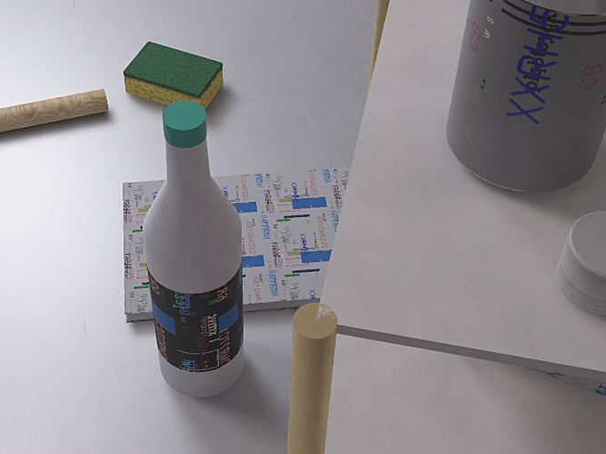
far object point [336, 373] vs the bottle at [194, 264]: the bottle at [194, 264]
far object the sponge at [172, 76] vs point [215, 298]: the sponge at [172, 76]
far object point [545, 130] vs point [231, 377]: point [231, 377]
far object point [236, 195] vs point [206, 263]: point [236, 195]
